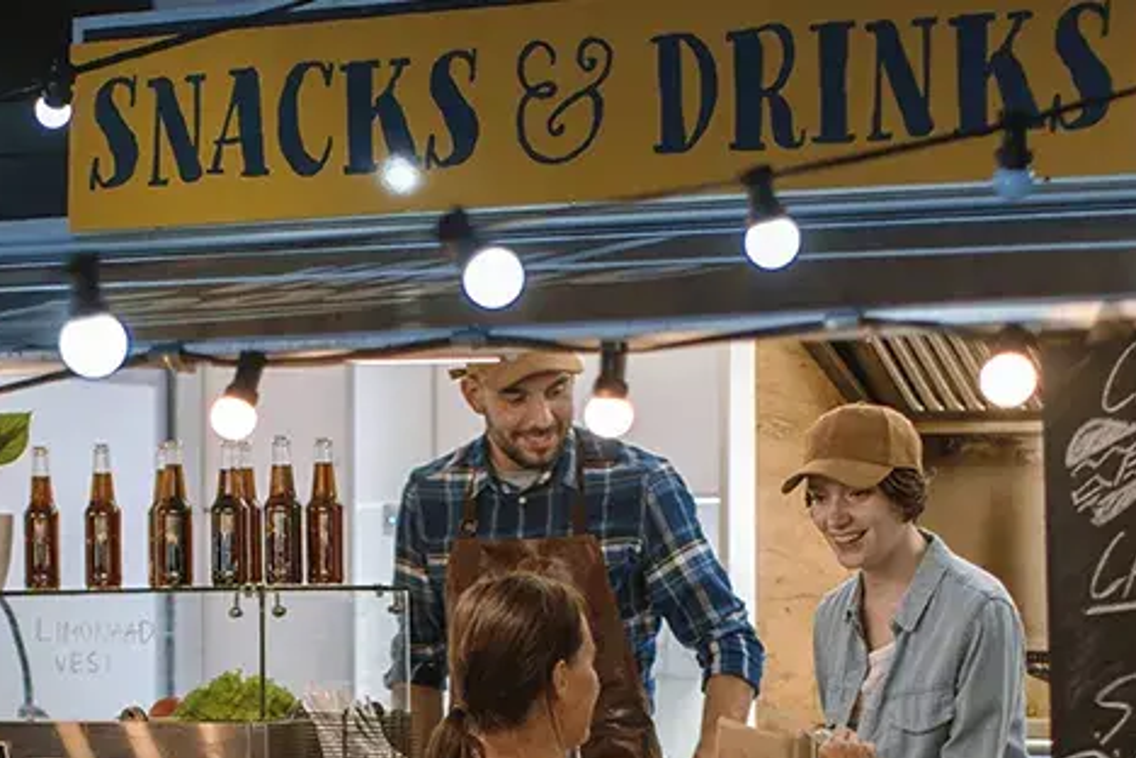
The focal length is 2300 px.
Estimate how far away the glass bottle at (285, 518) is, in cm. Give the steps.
Edge pixels: (283, 435), (282, 584)
True size ≈ 33.7 cm
Size in the image = √((283 − 282)² + (584 − 435)²) = 149 px
Distance from the camera = focal length × true size / size in the image = 2300 × 33.7 / 149 = 520.2 cm
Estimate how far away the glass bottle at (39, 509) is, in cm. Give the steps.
Edge pixels: (41, 446), (41, 592)
True size ≈ 33.9 cm
Size in the image = 592 − 446 = 146 px
Distance from the camera = focal length × true size / size in the image = 2300 × 33.9 / 146 = 534.0 cm
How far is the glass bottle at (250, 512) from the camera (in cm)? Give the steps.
Edge pixels: (248, 441), (251, 582)
True size ≈ 32.0 cm
Size in the image = √((251 − 248)² + (582 − 441)²) = 141 px
Distance from the camera = focal length × true size / size in the image = 2300 × 32.0 / 141 = 522.0 cm
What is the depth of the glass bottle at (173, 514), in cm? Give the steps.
Edge pixels: (170, 440), (170, 588)
True size ≈ 33.5 cm
Size in the image = 588 − 440 = 148 px
Distance from the camera = focal length × true size / size in the image = 2300 × 33.5 / 148 = 520.6 cm
